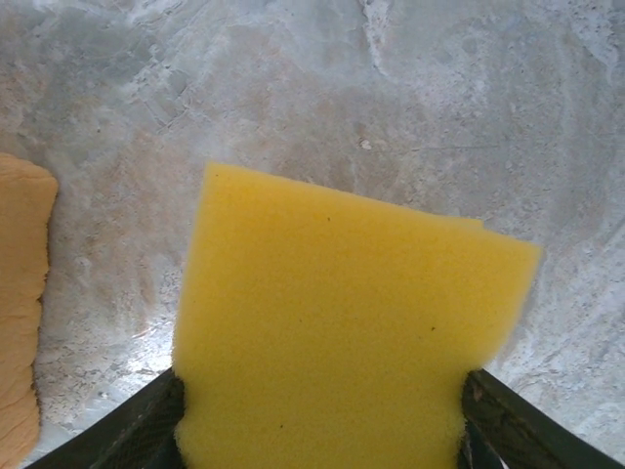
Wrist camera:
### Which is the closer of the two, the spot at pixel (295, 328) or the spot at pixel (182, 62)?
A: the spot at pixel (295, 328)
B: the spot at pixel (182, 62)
A

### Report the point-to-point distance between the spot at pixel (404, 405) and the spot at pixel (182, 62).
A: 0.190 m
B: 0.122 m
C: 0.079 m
B

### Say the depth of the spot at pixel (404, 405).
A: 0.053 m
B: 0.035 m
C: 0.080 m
C

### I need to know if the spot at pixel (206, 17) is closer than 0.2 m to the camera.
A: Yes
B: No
A

